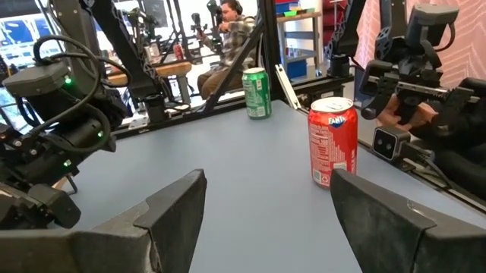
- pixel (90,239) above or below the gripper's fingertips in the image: below
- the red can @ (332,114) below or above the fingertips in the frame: above
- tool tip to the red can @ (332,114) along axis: 21 cm
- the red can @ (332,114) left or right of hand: right
